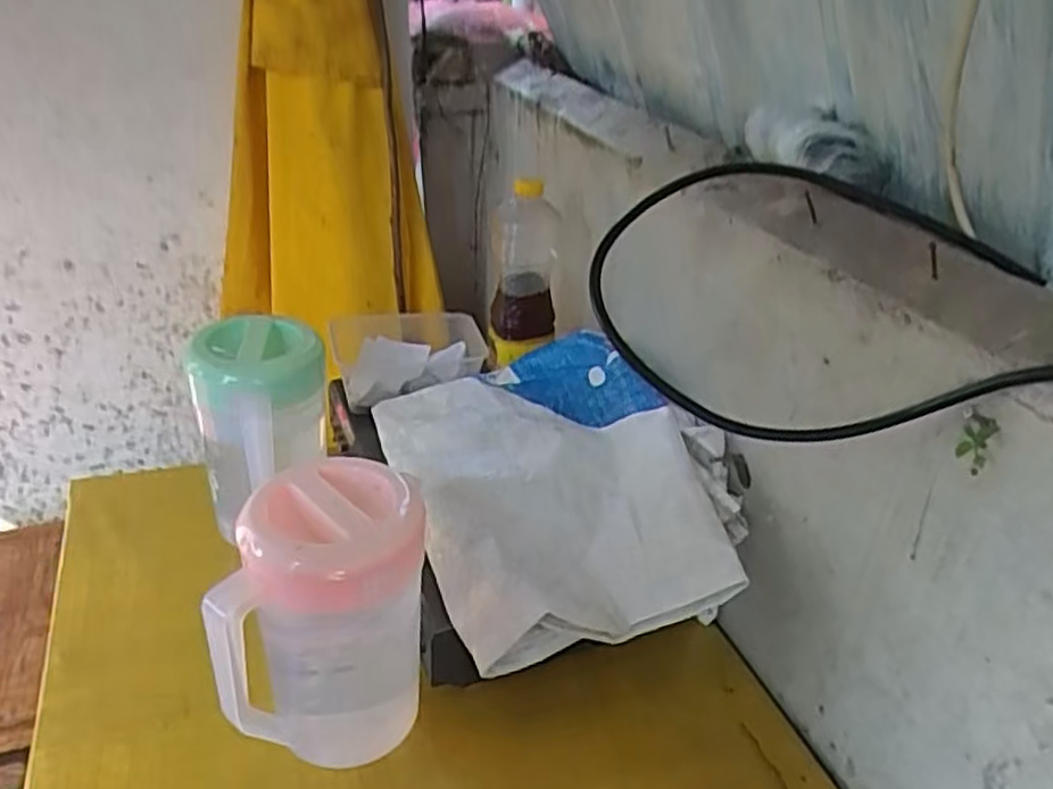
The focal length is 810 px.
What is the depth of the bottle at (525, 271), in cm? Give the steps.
Edge pixels: (525, 177), (516, 359)
True span ~ 19.3 cm
Apparent span = sqrt((525 - 516)**2 + (359 - 177)**2) = 182 px
Depth = focal length * true span / apparent span = 810 * 19.3 / 182 = 85.9 cm
